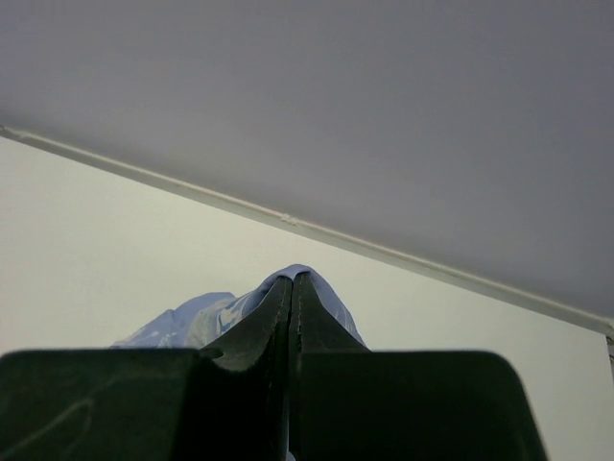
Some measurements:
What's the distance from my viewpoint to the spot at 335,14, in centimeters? ~37.3 cm.
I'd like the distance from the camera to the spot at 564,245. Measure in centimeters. ~47.5 cm.
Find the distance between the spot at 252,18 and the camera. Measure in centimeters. ~40.5 cm.
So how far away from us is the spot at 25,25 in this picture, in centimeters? ~52.3 cm.
